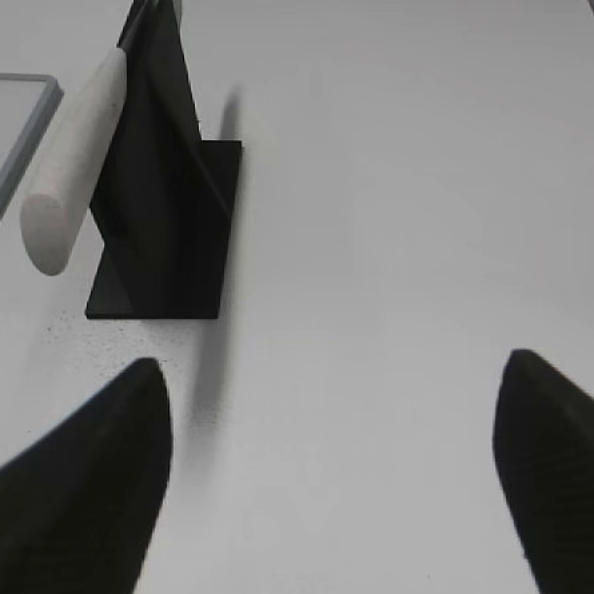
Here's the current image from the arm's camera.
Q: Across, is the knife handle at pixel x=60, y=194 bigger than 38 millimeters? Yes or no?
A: No
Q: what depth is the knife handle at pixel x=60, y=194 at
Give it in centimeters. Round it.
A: 25 centimeters
